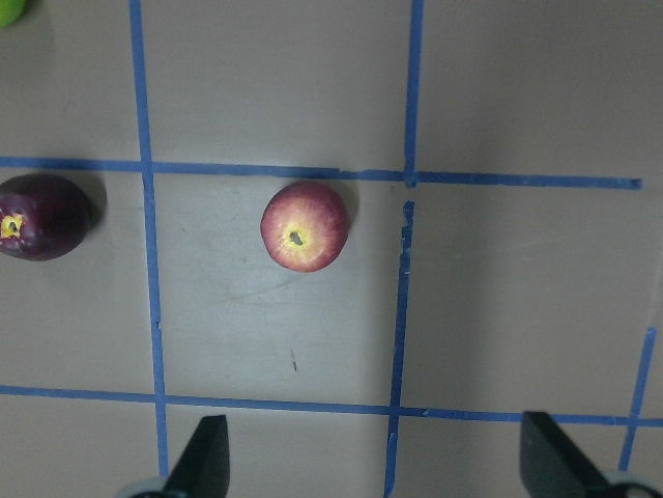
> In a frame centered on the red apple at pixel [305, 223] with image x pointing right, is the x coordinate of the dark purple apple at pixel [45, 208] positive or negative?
Negative.
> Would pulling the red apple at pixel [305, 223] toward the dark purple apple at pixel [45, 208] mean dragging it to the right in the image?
No.
